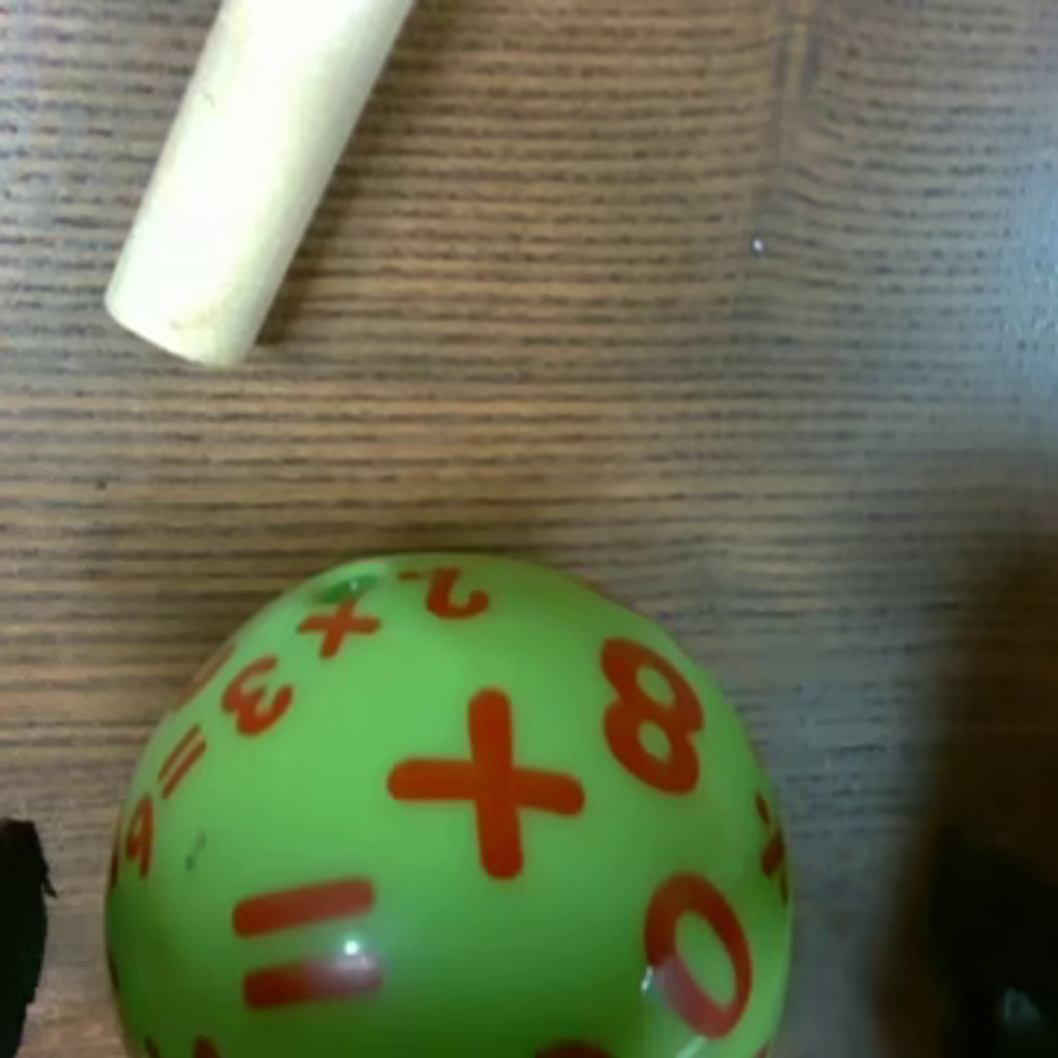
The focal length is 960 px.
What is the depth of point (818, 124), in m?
0.109
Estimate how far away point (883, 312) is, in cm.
11.9
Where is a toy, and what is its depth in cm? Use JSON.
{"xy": [451, 862], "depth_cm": 6.9}
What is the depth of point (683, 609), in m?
0.131
